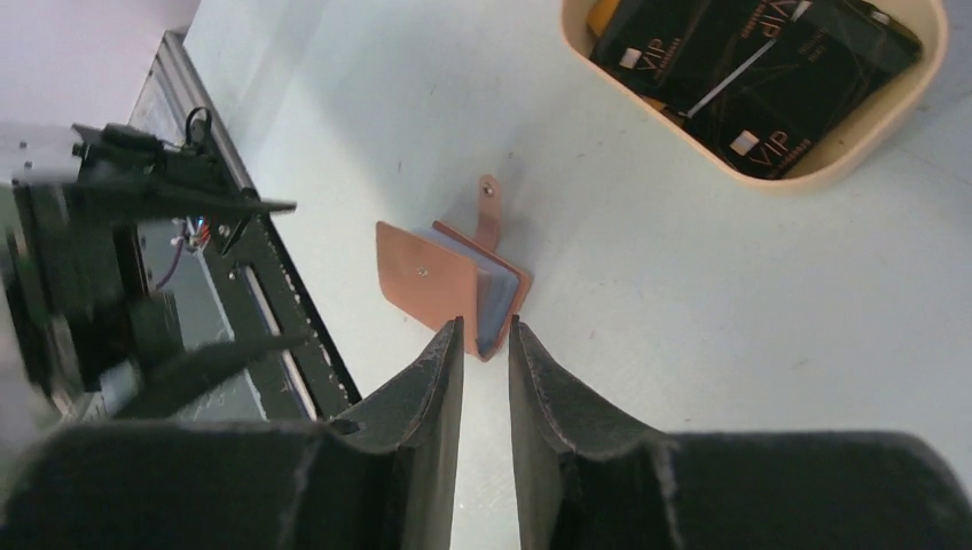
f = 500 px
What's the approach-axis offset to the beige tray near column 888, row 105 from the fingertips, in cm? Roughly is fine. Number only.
12
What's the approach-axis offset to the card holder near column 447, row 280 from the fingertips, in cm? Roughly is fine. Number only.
13
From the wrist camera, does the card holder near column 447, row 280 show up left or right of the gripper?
left
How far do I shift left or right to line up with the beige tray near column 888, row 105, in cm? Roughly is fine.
right by 18
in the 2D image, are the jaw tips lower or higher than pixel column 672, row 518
higher
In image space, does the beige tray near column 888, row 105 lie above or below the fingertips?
above
